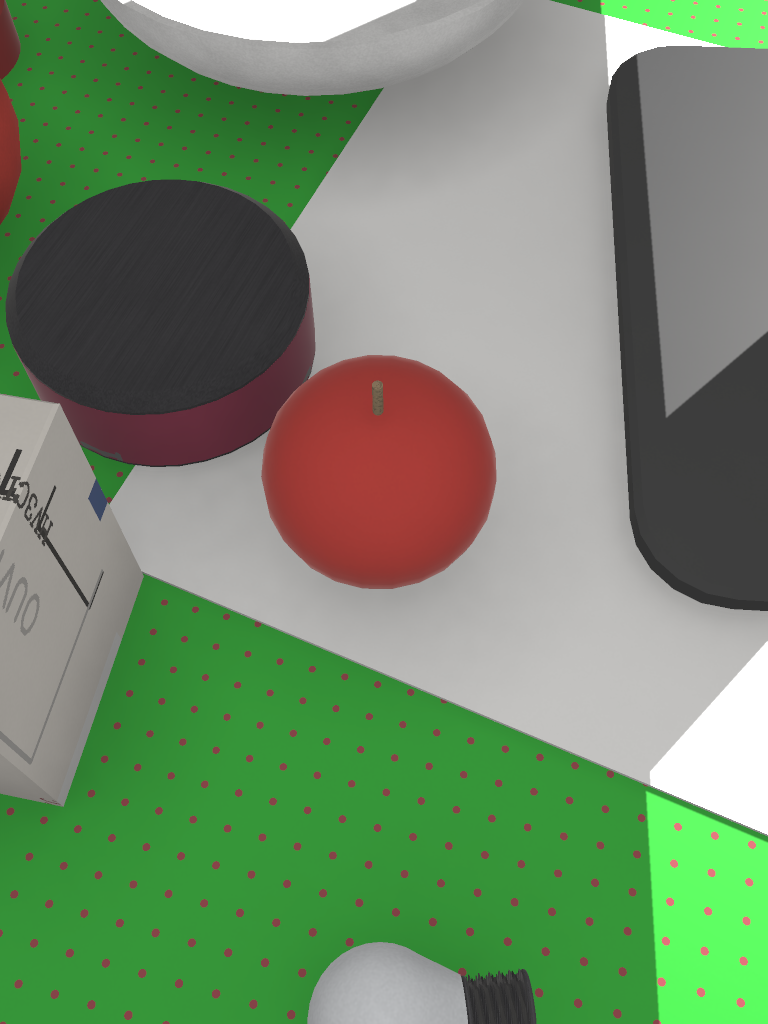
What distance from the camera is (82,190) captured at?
0.352m

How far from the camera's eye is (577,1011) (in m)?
0.228

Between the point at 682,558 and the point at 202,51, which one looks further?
the point at 202,51

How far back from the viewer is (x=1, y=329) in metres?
0.323

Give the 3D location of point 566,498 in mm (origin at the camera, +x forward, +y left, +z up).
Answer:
(290, -52, 4)

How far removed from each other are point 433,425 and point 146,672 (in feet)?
0.328

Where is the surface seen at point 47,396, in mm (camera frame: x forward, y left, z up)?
(280, 92, 32)

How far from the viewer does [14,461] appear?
0.201 meters

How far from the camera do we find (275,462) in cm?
24.7

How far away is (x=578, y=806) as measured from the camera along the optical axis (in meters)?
0.250

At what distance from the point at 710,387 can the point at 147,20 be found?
20.8 centimetres

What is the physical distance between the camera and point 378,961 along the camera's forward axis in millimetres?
209

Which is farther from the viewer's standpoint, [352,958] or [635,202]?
[635,202]

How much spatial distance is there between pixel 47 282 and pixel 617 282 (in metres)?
0.172

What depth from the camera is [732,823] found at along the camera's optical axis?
24.8cm

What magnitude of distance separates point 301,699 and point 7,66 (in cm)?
27.0

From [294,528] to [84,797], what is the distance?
0.084 m

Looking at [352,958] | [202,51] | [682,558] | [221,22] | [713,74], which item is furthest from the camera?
[221,22]

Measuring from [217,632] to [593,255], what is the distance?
0.173 meters

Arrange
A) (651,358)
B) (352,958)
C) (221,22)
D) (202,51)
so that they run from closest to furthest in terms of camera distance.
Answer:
(352,958)
(651,358)
(202,51)
(221,22)

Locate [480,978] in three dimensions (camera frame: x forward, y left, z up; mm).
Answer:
(214, -20, -98)

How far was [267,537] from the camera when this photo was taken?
28.5 cm

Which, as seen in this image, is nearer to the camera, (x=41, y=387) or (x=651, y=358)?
(x=41, y=387)
